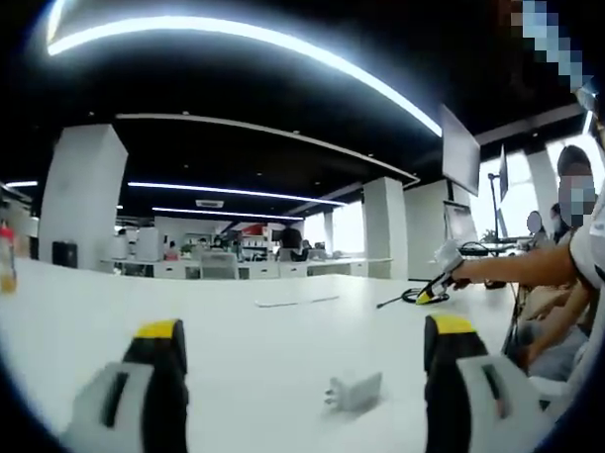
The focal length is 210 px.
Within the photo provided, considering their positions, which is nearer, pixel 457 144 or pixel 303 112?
pixel 457 144

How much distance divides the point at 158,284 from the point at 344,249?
19.257 feet

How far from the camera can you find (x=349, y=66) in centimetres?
158.4

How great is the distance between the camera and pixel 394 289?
76.6 centimetres

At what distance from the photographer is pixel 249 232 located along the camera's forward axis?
6477 millimetres

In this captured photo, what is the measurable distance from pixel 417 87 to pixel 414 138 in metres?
1.423

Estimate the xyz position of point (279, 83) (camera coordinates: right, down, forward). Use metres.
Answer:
(-0.286, -1.804, 2.178)

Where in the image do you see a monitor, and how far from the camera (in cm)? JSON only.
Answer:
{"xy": [457, 151], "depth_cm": 78.9}

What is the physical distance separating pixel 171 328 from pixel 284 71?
8.839 ft

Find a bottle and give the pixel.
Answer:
(2, 260)

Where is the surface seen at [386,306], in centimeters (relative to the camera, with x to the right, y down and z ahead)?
(24.4, 23.1, 54.0)

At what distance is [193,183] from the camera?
4700 mm

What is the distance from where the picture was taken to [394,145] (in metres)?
3.604

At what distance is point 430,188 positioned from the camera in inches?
196.86

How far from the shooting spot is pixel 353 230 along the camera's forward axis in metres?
6.133

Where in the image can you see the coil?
(414, 297)

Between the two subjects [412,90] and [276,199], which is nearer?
[412,90]

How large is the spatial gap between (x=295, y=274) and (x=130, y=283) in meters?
2.257

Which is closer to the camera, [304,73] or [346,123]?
[304,73]

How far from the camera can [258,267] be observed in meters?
2.618

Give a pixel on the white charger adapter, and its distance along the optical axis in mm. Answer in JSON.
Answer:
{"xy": [354, 392], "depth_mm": 146}
